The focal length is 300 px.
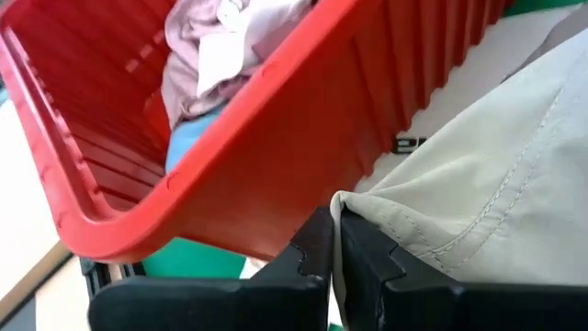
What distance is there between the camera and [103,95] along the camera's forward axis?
0.413 meters

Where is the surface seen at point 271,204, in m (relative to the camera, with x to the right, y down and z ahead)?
(-0.017, 0.024, 0.201)

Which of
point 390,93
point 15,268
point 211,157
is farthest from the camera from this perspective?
point 15,268

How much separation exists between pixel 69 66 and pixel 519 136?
489mm

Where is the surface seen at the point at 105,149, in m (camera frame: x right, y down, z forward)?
(-0.147, -0.015, 0.226)

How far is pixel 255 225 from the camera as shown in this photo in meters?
0.202

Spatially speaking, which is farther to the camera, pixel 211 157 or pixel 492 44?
pixel 492 44

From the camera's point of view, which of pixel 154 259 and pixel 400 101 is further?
pixel 154 259

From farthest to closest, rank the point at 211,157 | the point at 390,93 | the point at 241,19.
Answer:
1. the point at 241,19
2. the point at 390,93
3. the point at 211,157

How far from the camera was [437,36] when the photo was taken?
0.829 ft

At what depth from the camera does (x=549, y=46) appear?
0.958 ft

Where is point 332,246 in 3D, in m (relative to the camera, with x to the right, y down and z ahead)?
(0.010, 0.021, 0.081)

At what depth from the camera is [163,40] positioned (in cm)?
47.0

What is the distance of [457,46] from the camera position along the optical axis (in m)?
0.296

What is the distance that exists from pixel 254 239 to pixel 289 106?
11.0 cm

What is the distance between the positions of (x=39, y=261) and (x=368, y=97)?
0.510 metres

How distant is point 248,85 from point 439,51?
0.709 ft

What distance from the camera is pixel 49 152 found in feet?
0.553

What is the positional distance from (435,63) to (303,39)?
20.2cm

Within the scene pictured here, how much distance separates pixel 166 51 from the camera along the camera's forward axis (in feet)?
1.574

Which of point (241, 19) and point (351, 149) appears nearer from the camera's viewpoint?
point (351, 149)

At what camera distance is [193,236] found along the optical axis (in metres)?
0.162

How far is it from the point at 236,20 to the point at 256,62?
0.073 m
